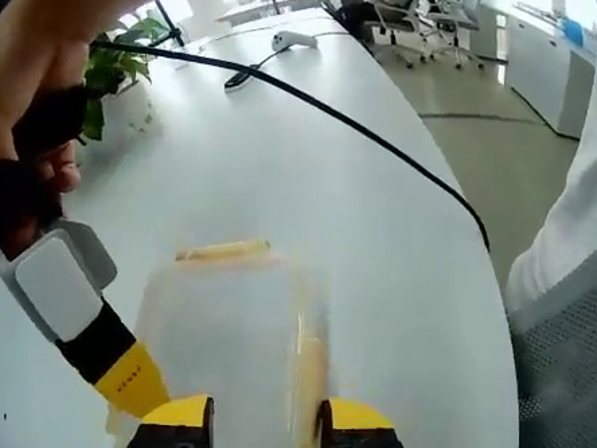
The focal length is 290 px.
**What's the distance from my viewpoint to pixel (176, 180)?**
Approximately 367 mm.

**What's the distance from my viewpoint to pixel (139, 132)?**
Approximately 509 mm.

**What's the distance from my viewpoint to pixel (101, 120)?**
Approximately 430 mm.

**What's the distance from my viewpoint to pixel (272, 150)?**
Approximately 357 mm.

**What's the distance from my viewpoint to pixel (391, 402)?**
Approximately 151 mm.

**What's the distance from my viewpoint to pixel (482, 396)?**
Approximately 137 mm.

**From this vantage point, how far off is pixel (342, 408)?**
Roughly 86 mm from the viewpoint.

